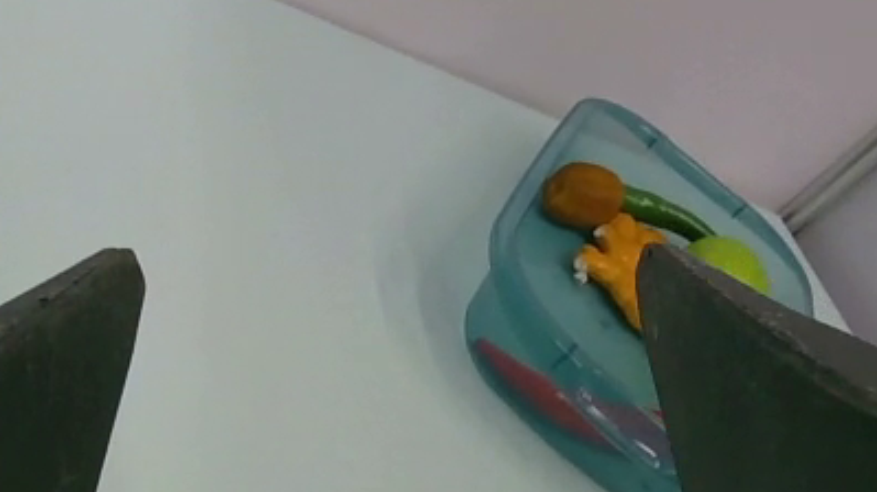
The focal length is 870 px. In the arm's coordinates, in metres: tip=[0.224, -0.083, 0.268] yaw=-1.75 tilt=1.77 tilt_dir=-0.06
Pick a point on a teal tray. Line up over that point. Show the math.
Teal tray: pixel (548, 337)
Going straight down, the gripper lands: below the picture
Error right in the picture ≈ 0.213 m
Error up in the picture ≈ 0.209 m
Picture right, in the arm's axes = (cos(yaw), sin(yaw)) = (cos(-1.75), sin(-1.75)) = (-0.178, -0.984)
Picture up, in the arm's axes = (-sin(yaw), cos(yaw)) = (0.984, -0.178)
Move = error right · picture right + error up · picture up = 0.213 · (-0.178, -0.984) + 0.209 · (0.984, -0.178) = (0.168, -0.247) m
Target = tip + move = (0.224, -0.083) + (0.168, -0.247) = (0.392, -0.330) m
Distance to move = √(0.168² + (-0.247)²) = 0.299 m
Lined up already (within 0.02 m)? 0.299 ≥ 0.02, so no
